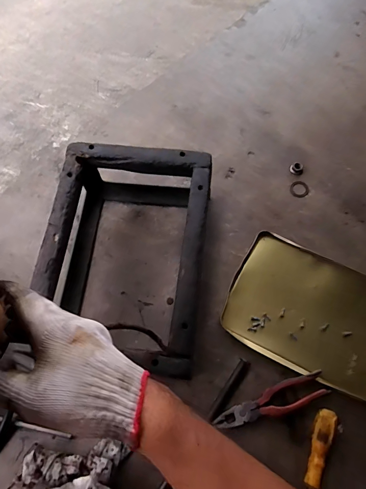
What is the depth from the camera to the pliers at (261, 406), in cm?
56.7
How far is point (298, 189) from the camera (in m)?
0.723
